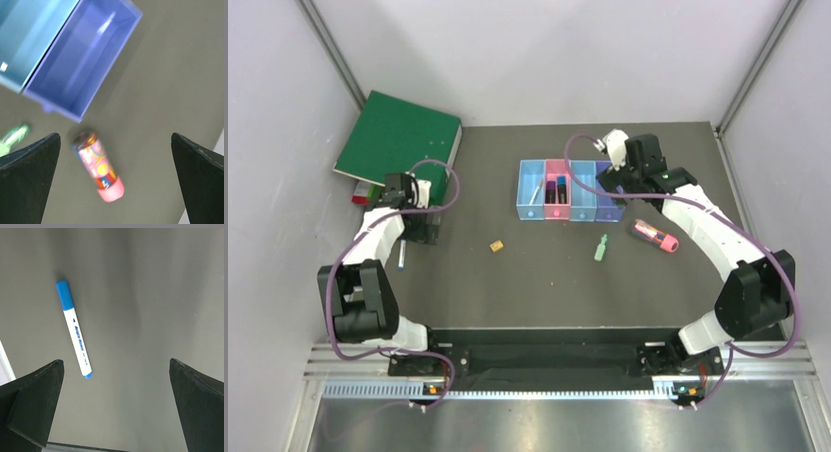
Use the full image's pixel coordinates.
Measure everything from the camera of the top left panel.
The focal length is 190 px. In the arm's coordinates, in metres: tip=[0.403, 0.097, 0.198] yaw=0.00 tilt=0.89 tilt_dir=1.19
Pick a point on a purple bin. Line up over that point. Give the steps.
Purple bin: at (82, 58)
Where the gripper would land: (71, 117)
Offset right in the image: about 0.015 m
Offset up in the image: about 0.095 m
Image right, in the arm's axes = (cos(yaw), sin(yaw)) = (cos(0.00), sin(0.00)) = (1.000, 0.000)
Image up, in the arm's axes = (-sin(yaw), cos(yaw)) = (0.000, 1.000)
Move = offset right * image right + offset up * image up = 0.015 * (1.000, 0.000) + 0.095 * (0.000, 1.000) = (0.015, 0.095) m
Target = tip + move = (0.403, 0.097) + (0.015, 0.095) = (0.418, 0.192) m
Length of the move = sqrt(0.015^2 + 0.095^2) = 0.096 m
Already lined up (within 0.02 m)? 0.096 >= 0.02, so no
